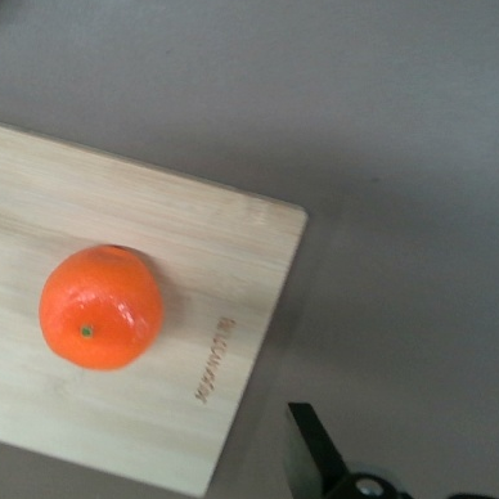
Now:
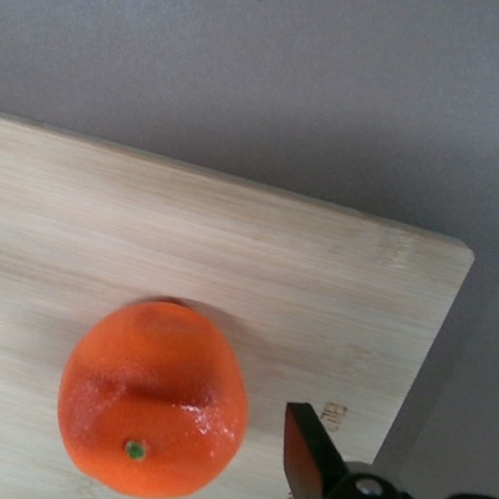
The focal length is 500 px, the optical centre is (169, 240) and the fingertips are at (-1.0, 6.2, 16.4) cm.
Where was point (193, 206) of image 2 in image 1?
[127, 184]
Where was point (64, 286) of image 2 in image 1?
[44, 238]
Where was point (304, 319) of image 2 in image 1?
[201, 259]
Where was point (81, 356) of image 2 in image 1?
[54, 277]
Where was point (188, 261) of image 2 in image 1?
[124, 220]
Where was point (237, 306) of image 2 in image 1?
[157, 251]
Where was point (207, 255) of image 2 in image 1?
[137, 216]
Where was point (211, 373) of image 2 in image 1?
[135, 286]
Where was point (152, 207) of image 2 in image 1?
[100, 185]
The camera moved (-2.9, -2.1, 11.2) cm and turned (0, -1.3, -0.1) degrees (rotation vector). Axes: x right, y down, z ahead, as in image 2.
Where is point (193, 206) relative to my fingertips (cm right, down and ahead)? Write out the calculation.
Match in image 1: (127, 184)
Lens distortion: small
With the camera's turn undone = (127, 184) rotated by (0, 1.3, 0.1) degrees = (139, 184)
Disparity in x = 139 - 193 = -54 px
Pixels from centre = 139 - 169 = -30 px
Depth = (focal length · move right - pixels from centre · move ahead) / disparity = (500 · (-2.9) - (-30) · 11.2) / (-54) = (-1450 - (-336)) / (-54) = -1114 / (-54) = 20.6 cm
Right of the camera = (x - centre x) · depth / focal length = (193 - 169) · 20.6 / 500 = 1.0 cm
Down from the camera = (y - centre y) · depth / focal length = (206 - 240) · 20.6 / 500 = -1.4 cm
From the fingertips = (right, down, depth) - fingertips = (1.0, -1.4, 20.6) - (-1.0, 6.2, 16.4) = (2.0, -7.6, 4.2) cm
Between the fingers? no
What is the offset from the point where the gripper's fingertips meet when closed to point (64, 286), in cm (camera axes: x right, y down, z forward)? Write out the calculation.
Match in image 1: (44, 238)
Lens distortion: small
With the camera's turn undone = (44, 238) rotated by (0, 1.3, 0.1) degrees = (56, 238)
Disparity in y = 238 - 286 = -48 px
Pixels from centre = 238 - 240 = -2 px
Depth = (focal length · move down - pixels from centre · move ahead) / disparity = (500 · (-2.1) - (-2) · 11.2) / (-48) = (-1050 - (-22.4)) / (-48) = -1027.6 / (-48) = 21.4 cm
Right of the camera = (x - centre x) · depth / focal length = (64 - 169) · 21.4 / 500 = -4.5 cm
Down from the camera = (y - centre y) · depth / focal length = (286 - 240) · 21.4 / 500 = 2.0 cm
From the fingertips = (right, down, depth) - fingertips = (-4.5, 2.0, 21.4) - (-1.0, 6.2, 16.4) = (-3.5, -4.2, 5.0) cm
Between the fingers? no
